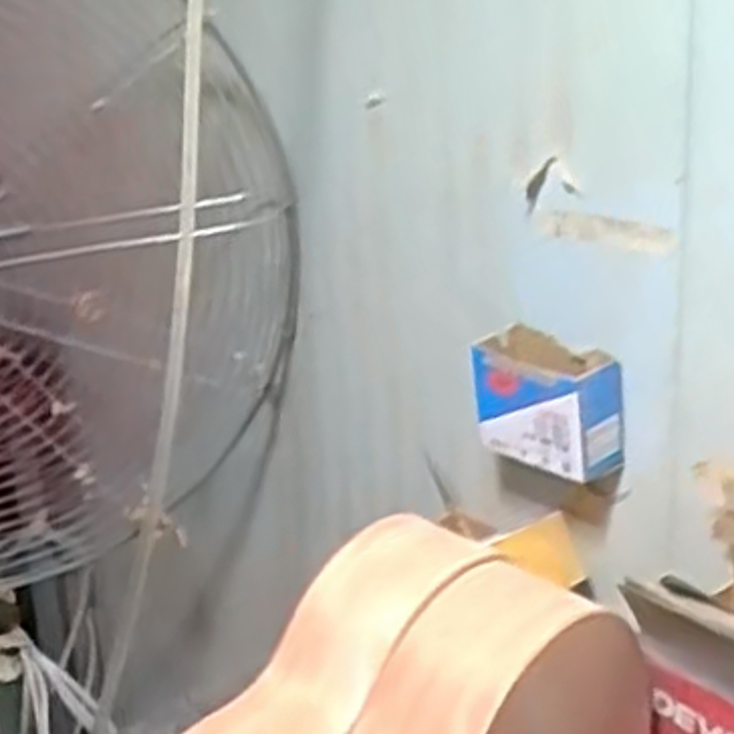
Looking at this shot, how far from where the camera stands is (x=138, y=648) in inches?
56.14

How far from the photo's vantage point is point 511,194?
3.021 feet

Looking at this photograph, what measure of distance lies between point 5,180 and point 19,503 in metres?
0.347

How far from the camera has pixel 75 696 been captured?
1.415 metres

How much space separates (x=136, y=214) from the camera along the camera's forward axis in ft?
3.678

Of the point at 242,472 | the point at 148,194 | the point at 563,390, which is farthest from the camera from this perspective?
the point at 242,472

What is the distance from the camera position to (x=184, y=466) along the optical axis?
1.285 meters

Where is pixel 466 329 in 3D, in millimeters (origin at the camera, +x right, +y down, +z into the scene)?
(90, -34, 1073)

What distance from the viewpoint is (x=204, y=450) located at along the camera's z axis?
1.262 meters

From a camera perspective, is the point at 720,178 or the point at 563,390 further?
the point at 563,390

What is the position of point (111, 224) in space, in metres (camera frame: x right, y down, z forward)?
(-0.238, -0.133, 1.100)

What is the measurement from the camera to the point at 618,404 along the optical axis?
0.884 meters

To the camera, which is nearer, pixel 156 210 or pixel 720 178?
pixel 720 178

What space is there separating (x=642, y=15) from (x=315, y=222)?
1.335ft

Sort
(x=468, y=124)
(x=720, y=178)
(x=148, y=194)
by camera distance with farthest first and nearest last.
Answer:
(x=148, y=194), (x=468, y=124), (x=720, y=178)

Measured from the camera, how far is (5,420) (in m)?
1.168

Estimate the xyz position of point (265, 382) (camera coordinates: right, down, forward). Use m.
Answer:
(-0.103, 0.015, 1.202)

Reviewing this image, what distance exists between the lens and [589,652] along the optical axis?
2.311 ft

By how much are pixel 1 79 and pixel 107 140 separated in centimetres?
10.7

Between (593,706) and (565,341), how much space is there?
29.9 centimetres

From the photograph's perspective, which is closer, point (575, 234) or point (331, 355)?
point (575, 234)

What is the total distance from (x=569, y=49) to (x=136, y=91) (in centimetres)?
36.6

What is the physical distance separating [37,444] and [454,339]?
0.431m
